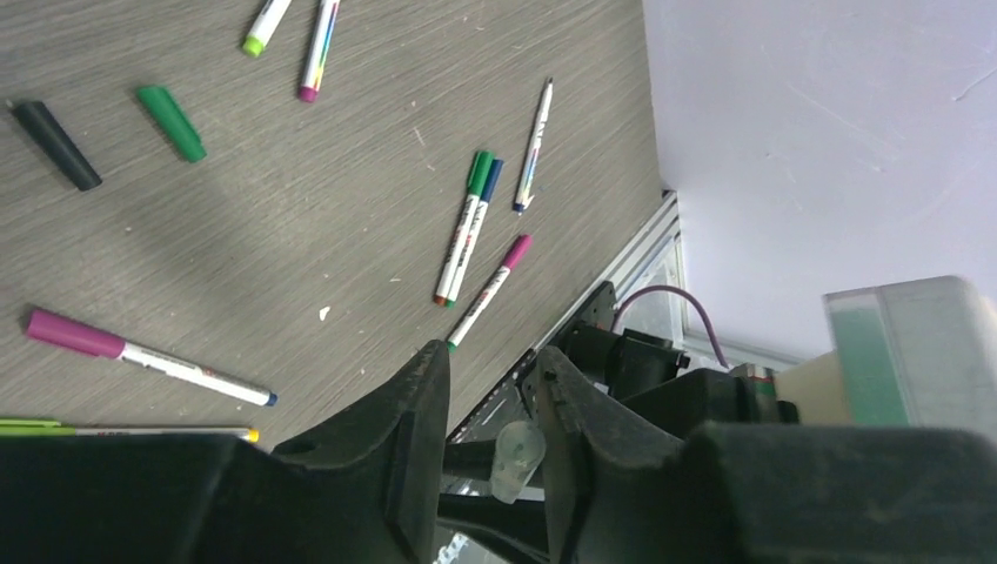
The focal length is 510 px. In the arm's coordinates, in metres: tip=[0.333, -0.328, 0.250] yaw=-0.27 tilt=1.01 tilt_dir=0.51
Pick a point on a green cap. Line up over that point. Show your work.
Green cap: at (156, 100)
Going straight down, the gripper lands at: (203, 256)
Gap right in the image ≈ -0.016 m
Gap up in the image ≈ 0.086 m
Image right, in the arm's axes = (cos(yaw), sin(yaw)) = (cos(-0.27), sin(-0.27)) = (0.964, -0.267)
Image up, in the arm's axes = (-sin(yaw), cos(yaw)) = (0.267, 0.964)
Move = gap right × image right + gap up × image up = -0.016 × (0.964, -0.267) + 0.086 × (0.267, 0.964) = (0.008, 0.087) m
Goal = tip + move = (0.333, -0.328) + (0.008, 0.087) = (0.341, -0.241) m
Distance to move = √(0.008² + 0.087²) = 0.087 m
Lined up already (within 0.02 m)? 0.087 ≥ 0.02, so no
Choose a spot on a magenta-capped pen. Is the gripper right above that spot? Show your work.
Magenta-capped pen: at (524, 241)
Going straight down, the gripper lands at: (203, 256)
Gap right in the image ≈ 0.291 m
Gap up in the image ≈ -0.022 m, ignoring height (the point only appears above the landing spot because of the viewpoint)
Image right, in the arm's axes = (cos(yaw), sin(yaw)) = (cos(-0.27), sin(-0.27)) = (0.964, -0.267)
Image up, in the arm's axes = (-sin(yaw), cos(yaw)) = (0.267, 0.964)
Move = gap right × image right + gap up × image up = 0.291 × (0.964, -0.267) + (-0.022) × (0.267, 0.964) = (0.275, -0.099) m
Goal = tip + move = (0.333, -0.328) + (0.275, -0.099) = (0.608, -0.427) m
Distance to move = √(0.275² + (-0.099)²) = 0.292 m
Lined up (within 0.02 m)? 0.292 ≥ 0.02, so no
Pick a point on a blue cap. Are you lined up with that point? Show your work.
Blue cap: at (496, 163)
Going straight down, the gripper lands at: (203, 256)
Gap right in the image ≈ 0.245 m
Gap up in the image ≈ 0.053 m
Image right, in the arm's axes = (cos(yaw), sin(yaw)) = (cos(-0.27), sin(-0.27)) = (0.964, -0.267)
Image up, in the arm's axes = (-sin(yaw), cos(yaw)) = (0.267, 0.964)
Move = gap right × image right + gap up × image up = 0.245 × (0.964, -0.267) + 0.053 × (0.267, 0.964) = (0.250, -0.014) m
Goal = tip + move = (0.333, -0.328) + (0.250, -0.014) = (0.583, -0.342) m
Distance to move = √(0.250² + (-0.014)²) = 0.250 m
Lined up (within 0.02 m)? 0.250 ≥ 0.02, so no
